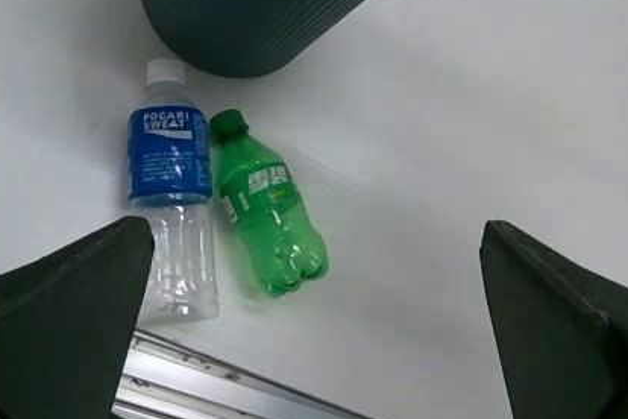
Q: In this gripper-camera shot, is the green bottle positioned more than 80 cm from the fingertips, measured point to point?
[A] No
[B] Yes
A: A
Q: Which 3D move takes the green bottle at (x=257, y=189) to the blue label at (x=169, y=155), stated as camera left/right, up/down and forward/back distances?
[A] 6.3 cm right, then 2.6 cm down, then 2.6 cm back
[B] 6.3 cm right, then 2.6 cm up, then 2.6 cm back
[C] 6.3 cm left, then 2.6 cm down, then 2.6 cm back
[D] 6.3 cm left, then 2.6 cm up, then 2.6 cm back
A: D
